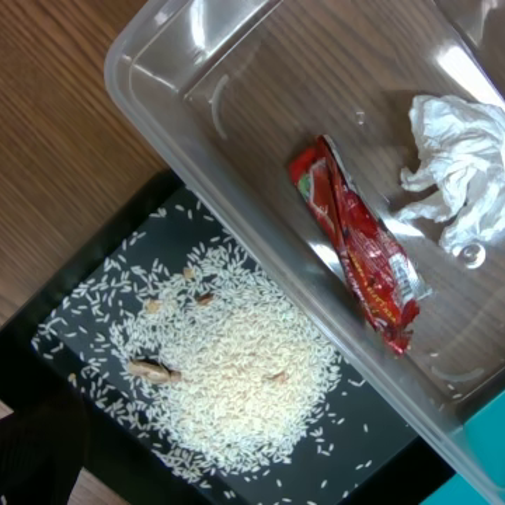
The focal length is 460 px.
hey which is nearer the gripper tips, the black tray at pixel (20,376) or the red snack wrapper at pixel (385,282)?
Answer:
the red snack wrapper
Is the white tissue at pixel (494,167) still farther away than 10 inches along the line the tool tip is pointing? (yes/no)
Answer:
no
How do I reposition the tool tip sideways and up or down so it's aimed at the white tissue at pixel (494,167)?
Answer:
4.0 inches to the right, then 0.2 inches up
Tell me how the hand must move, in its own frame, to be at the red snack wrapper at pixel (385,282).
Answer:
1.9 inches to the right, then 2.7 inches down, then 6.9 inches forward
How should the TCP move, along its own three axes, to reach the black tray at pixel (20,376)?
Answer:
7.4 inches to the left, then 5.1 inches down, then 6.2 inches forward
